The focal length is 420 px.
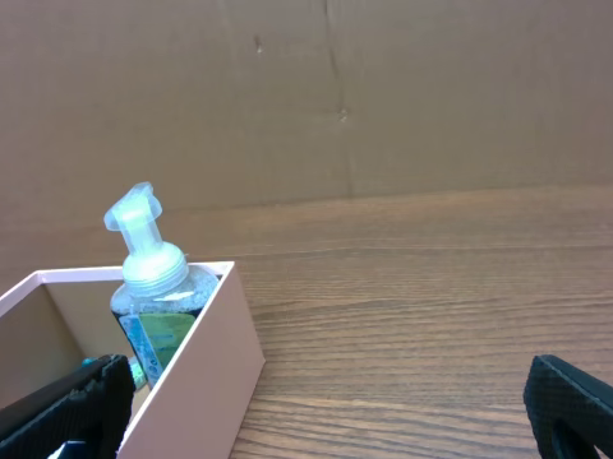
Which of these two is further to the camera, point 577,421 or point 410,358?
point 410,358

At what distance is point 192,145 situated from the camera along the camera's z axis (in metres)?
0.650

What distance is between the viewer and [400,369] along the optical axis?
32.7 centimetres

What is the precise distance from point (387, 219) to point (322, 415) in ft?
1.015

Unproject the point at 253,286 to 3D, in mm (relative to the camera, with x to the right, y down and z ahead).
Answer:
(-59, 64, 470)

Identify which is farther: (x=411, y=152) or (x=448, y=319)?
(x=411, y=152)

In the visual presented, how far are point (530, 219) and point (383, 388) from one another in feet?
1.009

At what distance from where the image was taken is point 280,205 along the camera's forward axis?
658 mm

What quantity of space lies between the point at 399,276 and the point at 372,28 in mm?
312

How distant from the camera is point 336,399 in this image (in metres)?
0.312

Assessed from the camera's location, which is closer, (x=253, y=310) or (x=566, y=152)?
(x=253, y=310)

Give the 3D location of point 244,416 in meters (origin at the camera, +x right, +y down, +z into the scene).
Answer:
(-0.046, 0.142, 0.315)

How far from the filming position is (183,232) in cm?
63.2

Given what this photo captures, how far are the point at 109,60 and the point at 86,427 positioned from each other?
64.9 cm

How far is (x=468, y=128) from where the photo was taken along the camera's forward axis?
21.52 inches

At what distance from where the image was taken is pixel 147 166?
2.252ft

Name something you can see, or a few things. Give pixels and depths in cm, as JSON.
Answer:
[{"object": "brown cardboard wall", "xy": [431, 88], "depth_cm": 53.2}, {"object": "box wall", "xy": [206, 351], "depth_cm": 26.7}]

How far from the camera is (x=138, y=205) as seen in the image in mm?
274
